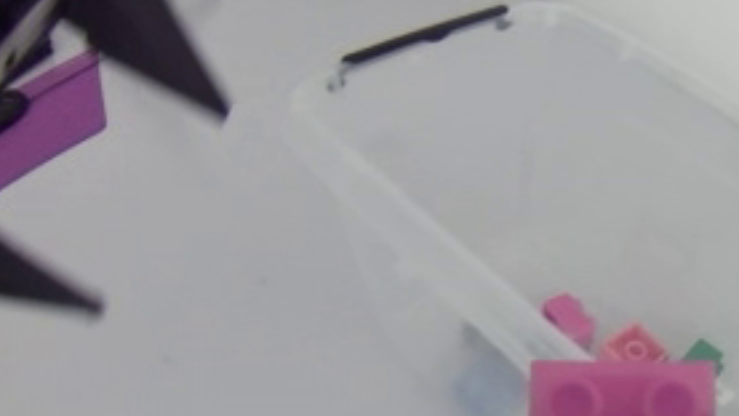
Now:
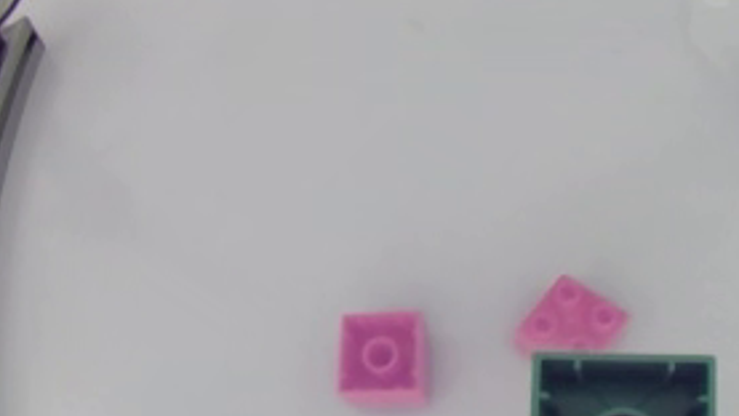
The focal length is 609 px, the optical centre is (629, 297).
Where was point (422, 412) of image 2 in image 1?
out of view
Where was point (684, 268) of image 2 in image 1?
out of view
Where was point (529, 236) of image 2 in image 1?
out of view
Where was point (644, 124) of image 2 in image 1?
out of view
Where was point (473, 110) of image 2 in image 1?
out of view
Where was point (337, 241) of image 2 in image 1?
out of view
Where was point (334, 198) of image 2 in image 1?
out of view
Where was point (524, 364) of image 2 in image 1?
out of view
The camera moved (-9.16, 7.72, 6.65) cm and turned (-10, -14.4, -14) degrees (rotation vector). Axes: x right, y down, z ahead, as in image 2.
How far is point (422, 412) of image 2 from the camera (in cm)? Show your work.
Same point in image 1: out of view, so can't triangulate
Estimated depth: about 22.0 cm
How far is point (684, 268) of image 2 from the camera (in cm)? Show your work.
Same point in image 1: out of view, so can't triangulate
Estimated depth: about 26.3 cm
